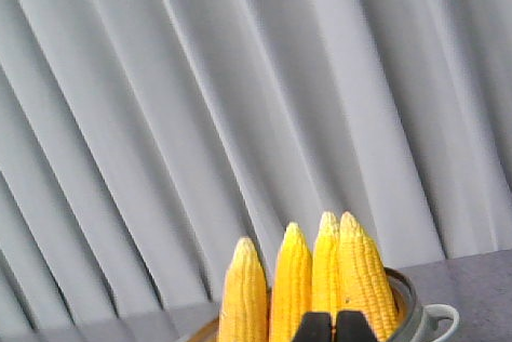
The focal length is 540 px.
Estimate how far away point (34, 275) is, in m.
1.177
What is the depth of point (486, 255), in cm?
82.0
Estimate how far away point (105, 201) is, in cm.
104.0
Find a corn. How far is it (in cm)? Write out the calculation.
Location: (241, 337)
Opposite edges: (220, 323), (266, 325)
Size in the image = √((266 - 220)² + (325 - 323)²) = 46 px
Real size ≈ 4.5 cm
Distance = focal length × real size / size in the image = 540 × 4.5 / 46 = 52.8 cm
